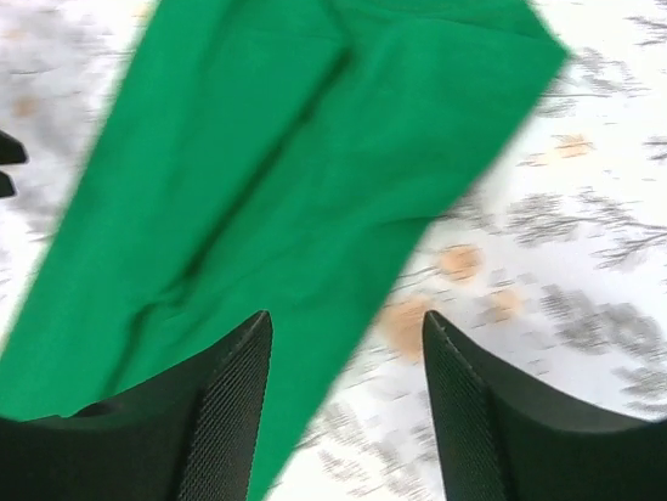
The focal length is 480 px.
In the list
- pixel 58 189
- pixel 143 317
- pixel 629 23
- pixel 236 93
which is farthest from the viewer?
pixel 58 189

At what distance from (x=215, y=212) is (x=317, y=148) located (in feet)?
0.24

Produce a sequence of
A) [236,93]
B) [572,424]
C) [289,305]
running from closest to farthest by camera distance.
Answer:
[572,424] → [289,305] → [236,93]

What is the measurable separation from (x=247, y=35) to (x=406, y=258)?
159mm

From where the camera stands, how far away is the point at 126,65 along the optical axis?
335 mm

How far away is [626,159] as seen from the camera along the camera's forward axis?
19.2 centimetres

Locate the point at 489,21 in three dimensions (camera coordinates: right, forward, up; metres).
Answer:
(0.069, 0.208, 0.101)

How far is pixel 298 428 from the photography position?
24.6cm

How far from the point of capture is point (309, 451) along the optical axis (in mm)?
246

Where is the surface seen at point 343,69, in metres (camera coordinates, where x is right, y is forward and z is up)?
(0.005, 0.240, 0.090)

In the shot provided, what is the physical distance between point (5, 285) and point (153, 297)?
0.554 ft

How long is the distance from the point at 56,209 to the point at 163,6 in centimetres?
16.5

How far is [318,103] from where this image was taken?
24.5 cm

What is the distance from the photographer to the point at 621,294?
0.19m

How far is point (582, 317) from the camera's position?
0.19 m

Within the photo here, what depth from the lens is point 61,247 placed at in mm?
349

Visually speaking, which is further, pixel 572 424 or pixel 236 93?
pixel 236 93

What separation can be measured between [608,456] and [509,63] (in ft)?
0.63

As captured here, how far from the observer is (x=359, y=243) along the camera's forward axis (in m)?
0.23

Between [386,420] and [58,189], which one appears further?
[58,189]

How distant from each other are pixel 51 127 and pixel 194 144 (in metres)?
0.16

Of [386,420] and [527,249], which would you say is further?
[386,420]

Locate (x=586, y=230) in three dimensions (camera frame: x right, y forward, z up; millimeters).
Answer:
(106, 196, 8)
